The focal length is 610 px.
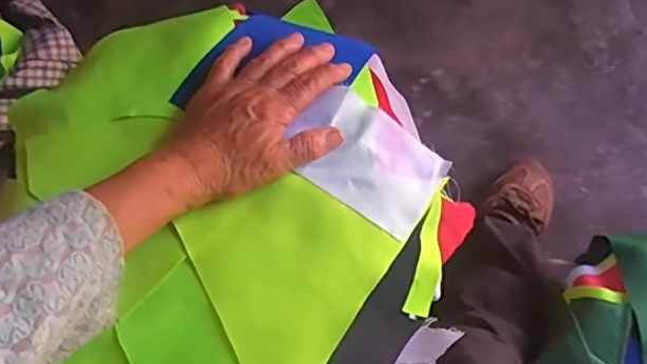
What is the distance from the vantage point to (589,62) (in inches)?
38.80

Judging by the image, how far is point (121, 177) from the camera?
40.3 centimetres

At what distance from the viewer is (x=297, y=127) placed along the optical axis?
1.503ft

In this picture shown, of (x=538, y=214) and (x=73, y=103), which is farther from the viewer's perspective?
(x=538, y=214)

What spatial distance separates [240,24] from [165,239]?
0.632 feet

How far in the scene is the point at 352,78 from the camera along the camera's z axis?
487mm

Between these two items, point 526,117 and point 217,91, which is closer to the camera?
point 217,91

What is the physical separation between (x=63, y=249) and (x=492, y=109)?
2.508ft

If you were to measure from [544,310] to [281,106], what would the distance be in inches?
13.82

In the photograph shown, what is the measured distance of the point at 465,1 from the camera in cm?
104.3

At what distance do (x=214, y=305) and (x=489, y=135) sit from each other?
0.652 meters

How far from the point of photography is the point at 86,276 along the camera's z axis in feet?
1.175

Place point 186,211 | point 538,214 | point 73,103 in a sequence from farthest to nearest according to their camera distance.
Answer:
point 538,214
point 73,103
point 186,211

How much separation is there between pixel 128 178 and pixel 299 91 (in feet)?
0.461

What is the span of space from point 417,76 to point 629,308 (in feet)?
1.864

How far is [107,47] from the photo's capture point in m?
0.520

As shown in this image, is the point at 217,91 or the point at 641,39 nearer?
the point at 217,91

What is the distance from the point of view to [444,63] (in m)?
1.008

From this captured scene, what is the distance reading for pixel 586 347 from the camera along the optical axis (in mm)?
494

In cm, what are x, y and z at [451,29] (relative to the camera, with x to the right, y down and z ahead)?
(21.7, -25.7, 103.1)

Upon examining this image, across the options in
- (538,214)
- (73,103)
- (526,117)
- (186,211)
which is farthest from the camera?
(526,117)

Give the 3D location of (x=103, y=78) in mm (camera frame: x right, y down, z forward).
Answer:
(-175, -82, 489)

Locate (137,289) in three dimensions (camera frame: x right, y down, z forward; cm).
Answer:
(-12.7, 7.3, 41.9)
